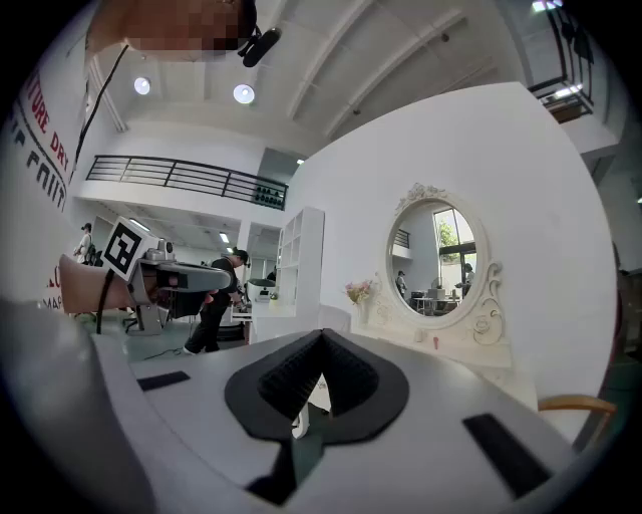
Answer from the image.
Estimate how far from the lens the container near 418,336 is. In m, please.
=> 0.6
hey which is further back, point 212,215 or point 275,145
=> point 275,145
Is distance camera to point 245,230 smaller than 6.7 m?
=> yes
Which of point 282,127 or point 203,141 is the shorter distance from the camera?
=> point 203,141
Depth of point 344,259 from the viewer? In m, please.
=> 1.2
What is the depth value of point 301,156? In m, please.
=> 4.0
